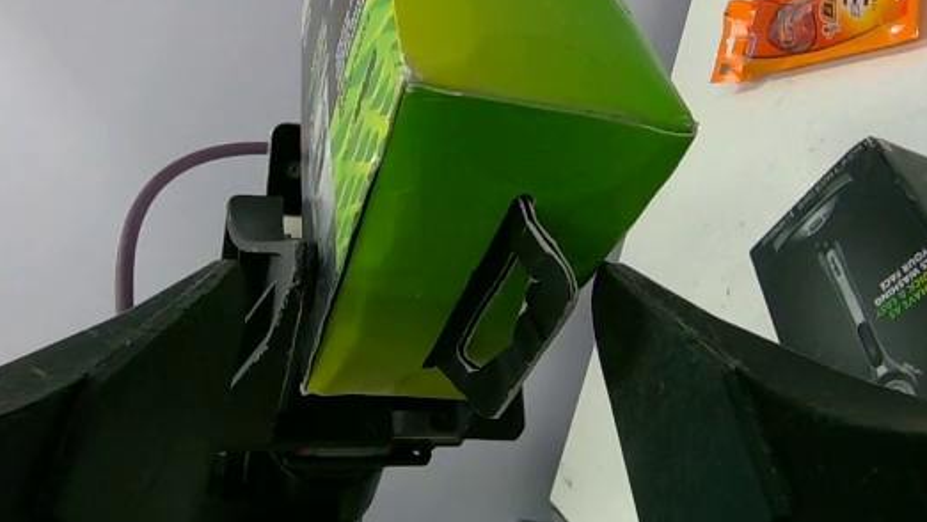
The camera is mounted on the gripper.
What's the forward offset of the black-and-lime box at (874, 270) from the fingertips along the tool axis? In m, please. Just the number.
0.091

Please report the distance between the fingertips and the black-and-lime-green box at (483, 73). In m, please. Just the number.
0.054

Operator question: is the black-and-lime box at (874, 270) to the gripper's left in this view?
no

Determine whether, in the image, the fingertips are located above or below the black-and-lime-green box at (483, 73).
below

